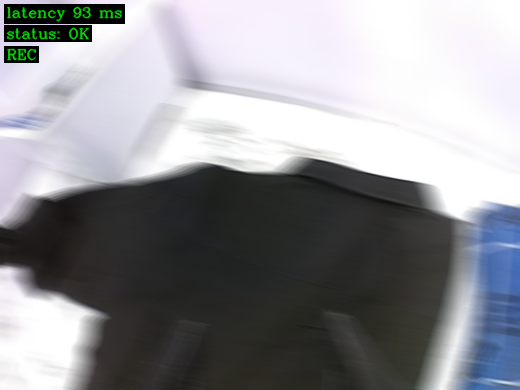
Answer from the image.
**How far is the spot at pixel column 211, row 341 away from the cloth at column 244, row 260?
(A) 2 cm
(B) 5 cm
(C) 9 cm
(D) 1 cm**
C

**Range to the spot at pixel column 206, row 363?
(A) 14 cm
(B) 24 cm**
B

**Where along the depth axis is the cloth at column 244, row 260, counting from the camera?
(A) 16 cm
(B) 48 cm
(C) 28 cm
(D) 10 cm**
C

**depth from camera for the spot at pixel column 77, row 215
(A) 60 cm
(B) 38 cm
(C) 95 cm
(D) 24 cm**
B

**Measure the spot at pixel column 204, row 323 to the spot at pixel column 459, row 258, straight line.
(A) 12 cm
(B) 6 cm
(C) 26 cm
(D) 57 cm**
C

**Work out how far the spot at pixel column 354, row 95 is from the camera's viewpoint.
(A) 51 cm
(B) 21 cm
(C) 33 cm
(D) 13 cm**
C

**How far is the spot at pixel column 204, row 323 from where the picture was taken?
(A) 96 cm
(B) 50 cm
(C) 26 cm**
C

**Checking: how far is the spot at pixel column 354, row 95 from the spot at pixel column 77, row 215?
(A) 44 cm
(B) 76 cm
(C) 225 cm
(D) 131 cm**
A

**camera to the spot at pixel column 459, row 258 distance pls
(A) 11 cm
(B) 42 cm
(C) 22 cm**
C

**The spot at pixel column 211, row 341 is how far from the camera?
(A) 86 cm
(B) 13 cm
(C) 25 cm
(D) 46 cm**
C

